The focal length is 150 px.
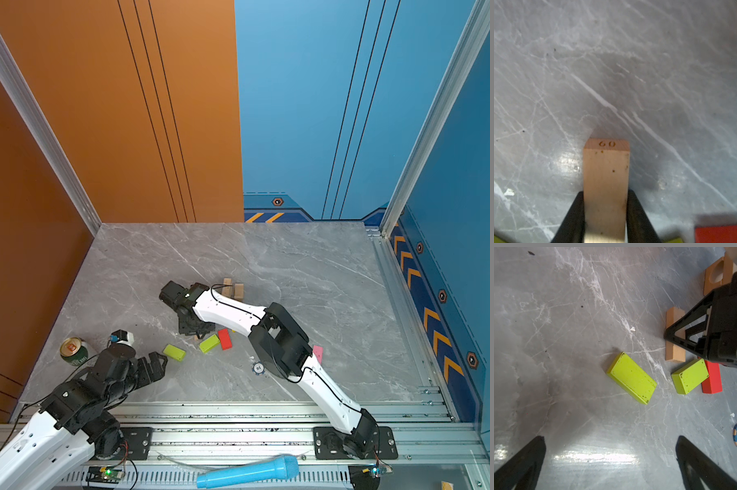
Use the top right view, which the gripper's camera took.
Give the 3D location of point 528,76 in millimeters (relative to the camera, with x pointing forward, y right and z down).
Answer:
(82, -51, -25)

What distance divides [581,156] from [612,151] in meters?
0.027

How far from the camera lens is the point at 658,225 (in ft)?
0.343

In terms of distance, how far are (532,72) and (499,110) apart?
0.032 metres

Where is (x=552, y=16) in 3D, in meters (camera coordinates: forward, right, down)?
(0.074, -0.034, -0.053)

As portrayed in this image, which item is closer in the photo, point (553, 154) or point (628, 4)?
point (628, 4)

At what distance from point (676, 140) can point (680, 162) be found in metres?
0.014

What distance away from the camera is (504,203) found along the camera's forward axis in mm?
105

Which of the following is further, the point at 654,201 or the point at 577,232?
the point at 654,201

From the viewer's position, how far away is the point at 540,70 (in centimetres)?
8.1

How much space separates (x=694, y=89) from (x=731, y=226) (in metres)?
0.087

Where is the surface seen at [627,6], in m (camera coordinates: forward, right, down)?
(0.072, 0.006, -0.055)

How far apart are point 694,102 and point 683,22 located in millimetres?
39

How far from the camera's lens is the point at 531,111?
0.087 metres

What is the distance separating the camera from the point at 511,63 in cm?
8.0

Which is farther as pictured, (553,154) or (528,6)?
(553,154)

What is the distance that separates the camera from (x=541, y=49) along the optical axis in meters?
0.078

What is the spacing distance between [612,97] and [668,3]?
52 mm

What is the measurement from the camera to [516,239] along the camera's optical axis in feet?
0.370

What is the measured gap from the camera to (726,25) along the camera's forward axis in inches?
2.92

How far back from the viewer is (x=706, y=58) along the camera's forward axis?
3.07 inches
